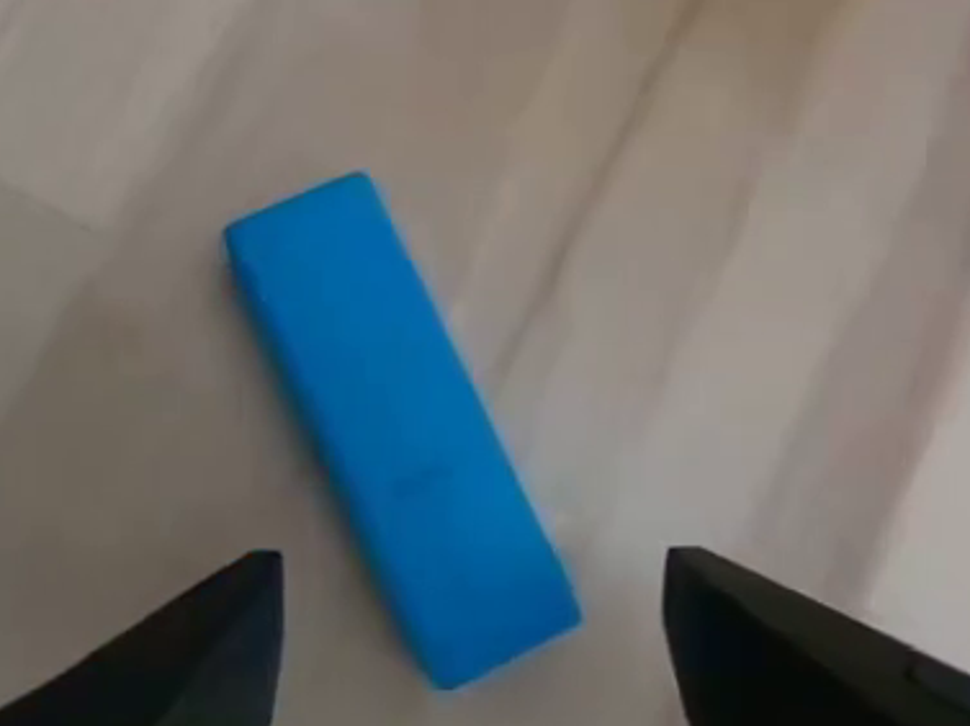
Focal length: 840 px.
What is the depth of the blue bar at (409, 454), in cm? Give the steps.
Real span ~ 7.4 cm
Opposite edges: (286, 202), (509, 660)
Span in pixels = sqrt((509 - 286)**2 + (660 - 202)**2) = 509 px
Distance = focal length * real span / span in pixels = 840 * 7.4 / 509 = 12.2 cm
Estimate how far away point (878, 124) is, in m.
0.152
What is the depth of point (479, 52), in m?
0.146
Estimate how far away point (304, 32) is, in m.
0.143
